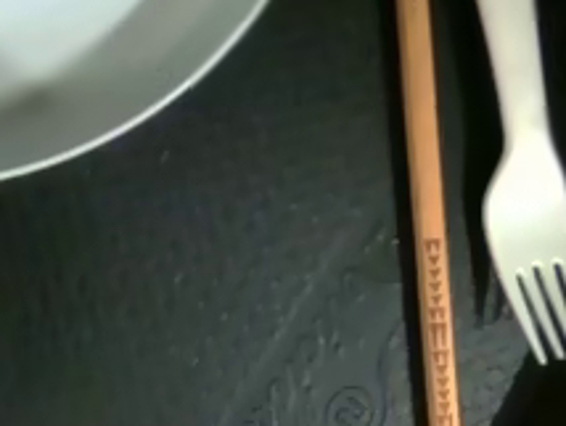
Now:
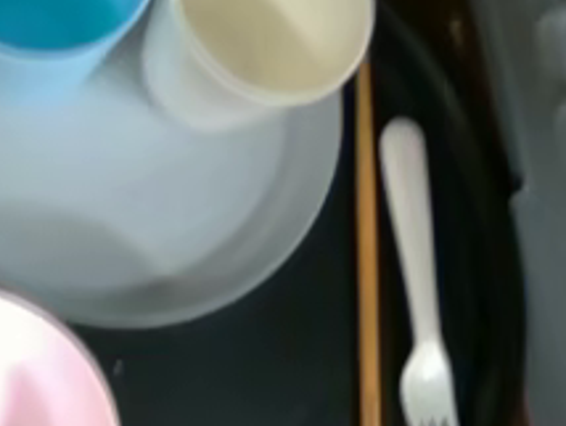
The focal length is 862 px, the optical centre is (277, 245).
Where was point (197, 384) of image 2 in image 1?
[128, 259]
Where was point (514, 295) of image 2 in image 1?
out of view
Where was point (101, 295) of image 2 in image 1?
out of view
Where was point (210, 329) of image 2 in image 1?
[139, 160]
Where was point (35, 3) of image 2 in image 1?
out of view
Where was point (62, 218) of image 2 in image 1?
out of view
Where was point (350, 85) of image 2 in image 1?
out of view
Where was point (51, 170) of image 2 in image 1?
out of view
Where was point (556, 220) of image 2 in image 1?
out of view
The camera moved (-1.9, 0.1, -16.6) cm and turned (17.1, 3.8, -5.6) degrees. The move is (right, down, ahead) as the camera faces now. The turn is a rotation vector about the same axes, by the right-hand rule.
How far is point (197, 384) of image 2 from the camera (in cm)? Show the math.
Match in image 1: (128, 259)
Lens distortion: small
With the camera's turn undone = (128, 259) rotated by (-17.1, -3.8, 5.6) degrees = (45, 508)
Shift in x = 45 - 197 = -152 px
Pixels from centre = 45 - 277 = -232 px
Depth = (focal length * move right - pixels from centre * move ahead) / shift = (862 * (-1.9) - (-232) * (-16.6)) / (-152) = (-1637.8 - 3851.2) / (-152) = -5489 / (-152) = 36.1 cm
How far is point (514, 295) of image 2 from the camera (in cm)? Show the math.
Match in image 1: out of view, so can't triangulate
Depth ~ 40.5 cm
